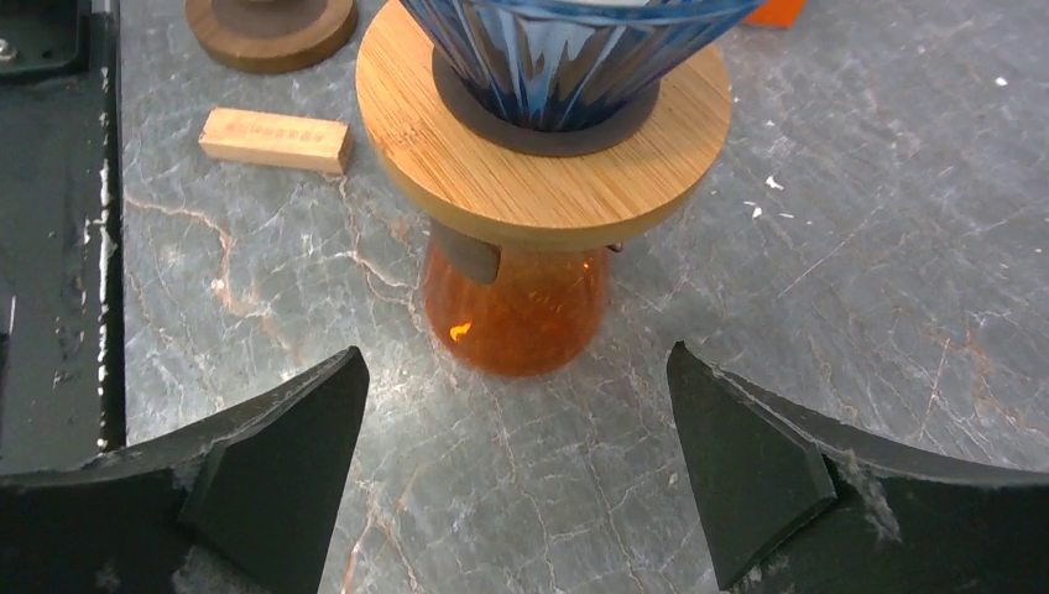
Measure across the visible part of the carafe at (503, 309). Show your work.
True size: about 8.4 cm
Endpoints: (424, 304), (601, 316)
Size in pixels = sqrt((601 - 424)^2 + (316 - 304)^2) = 177 px
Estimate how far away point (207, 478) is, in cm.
7.4
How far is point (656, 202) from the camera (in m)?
0.126
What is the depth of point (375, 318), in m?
0.260
